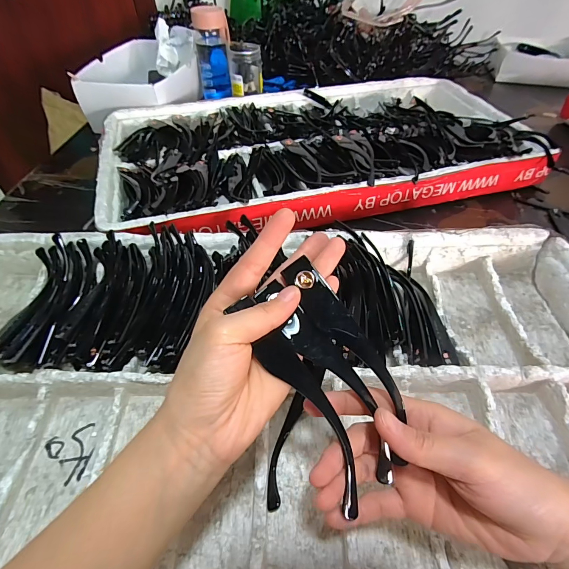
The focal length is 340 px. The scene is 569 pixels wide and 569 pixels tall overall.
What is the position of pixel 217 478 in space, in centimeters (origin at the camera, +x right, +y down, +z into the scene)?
(-3.6, 10.4, 18.1)

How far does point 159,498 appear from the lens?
16.9 cm

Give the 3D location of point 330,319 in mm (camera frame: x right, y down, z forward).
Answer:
(29, 22, 212)

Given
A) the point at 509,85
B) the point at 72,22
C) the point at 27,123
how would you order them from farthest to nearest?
the point at 27,123, the point at 72,22, the point at 509,85

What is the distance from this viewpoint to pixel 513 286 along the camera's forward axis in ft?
1.38

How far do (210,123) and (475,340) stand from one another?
54.5cm

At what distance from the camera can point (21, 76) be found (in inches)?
44.67

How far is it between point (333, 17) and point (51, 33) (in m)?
0.84

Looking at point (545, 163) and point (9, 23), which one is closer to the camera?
point (545, 163)

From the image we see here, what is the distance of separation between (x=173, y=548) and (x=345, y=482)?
0.16 metres

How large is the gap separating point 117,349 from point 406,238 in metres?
0.34

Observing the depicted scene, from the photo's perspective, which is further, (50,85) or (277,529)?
(50,85)

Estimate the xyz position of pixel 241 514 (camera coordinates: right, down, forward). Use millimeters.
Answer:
(-34, 183, 269)

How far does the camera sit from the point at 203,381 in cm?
17.0

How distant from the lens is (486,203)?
21.90 inches

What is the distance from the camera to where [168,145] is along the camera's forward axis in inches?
22.53

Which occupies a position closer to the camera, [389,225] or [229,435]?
[229,435]

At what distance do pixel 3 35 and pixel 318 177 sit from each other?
119.9cm

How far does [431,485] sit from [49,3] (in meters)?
1.40

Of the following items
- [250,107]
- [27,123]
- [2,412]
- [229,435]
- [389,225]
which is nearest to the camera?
[229,435]

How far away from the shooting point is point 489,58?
0.90 metres

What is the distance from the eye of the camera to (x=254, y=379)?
7.66 inches

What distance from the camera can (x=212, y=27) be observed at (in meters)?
0.70
